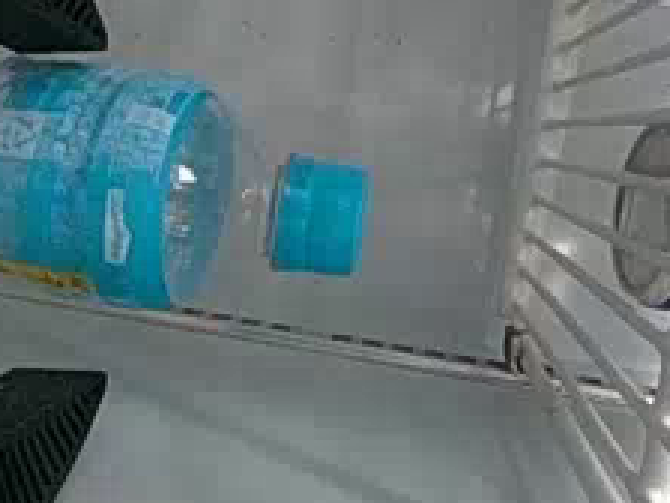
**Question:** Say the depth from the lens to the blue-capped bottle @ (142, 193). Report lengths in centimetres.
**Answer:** 14.6

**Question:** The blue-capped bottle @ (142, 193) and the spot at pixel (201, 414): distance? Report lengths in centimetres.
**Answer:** 9.8

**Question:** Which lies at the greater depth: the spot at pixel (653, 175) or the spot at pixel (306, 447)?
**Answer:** spot at pixel (306, 447)

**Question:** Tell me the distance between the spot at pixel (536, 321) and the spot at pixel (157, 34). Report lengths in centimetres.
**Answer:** 22.6

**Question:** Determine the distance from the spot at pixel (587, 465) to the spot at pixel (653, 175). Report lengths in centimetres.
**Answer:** 8.5

